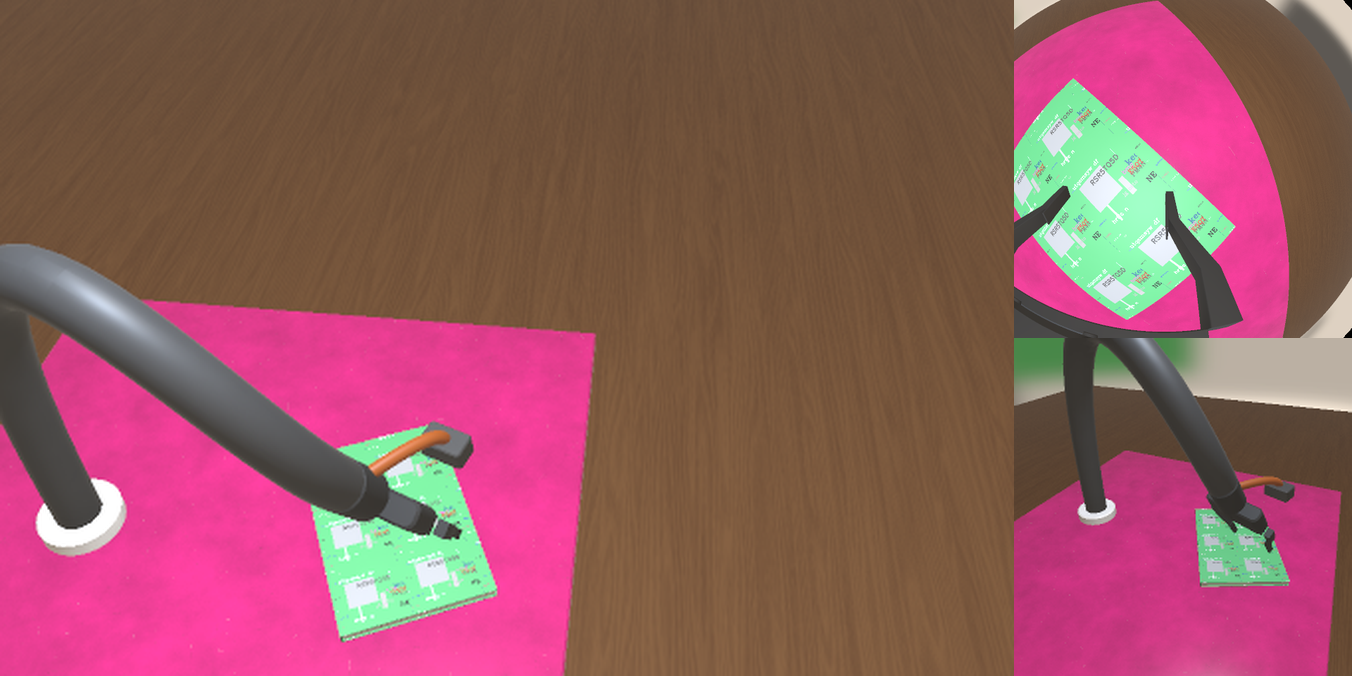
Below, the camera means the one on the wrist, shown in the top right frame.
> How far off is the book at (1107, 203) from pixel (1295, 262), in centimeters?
195.2
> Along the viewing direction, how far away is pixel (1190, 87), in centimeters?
15.5
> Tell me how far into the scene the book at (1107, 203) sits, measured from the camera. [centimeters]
11.8
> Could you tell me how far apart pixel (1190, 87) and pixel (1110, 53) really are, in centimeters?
11.8
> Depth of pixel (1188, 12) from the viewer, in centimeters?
128.2
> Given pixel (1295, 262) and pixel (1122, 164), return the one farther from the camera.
pixel (1295, 262)
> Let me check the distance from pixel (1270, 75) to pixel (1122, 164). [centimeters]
191.7
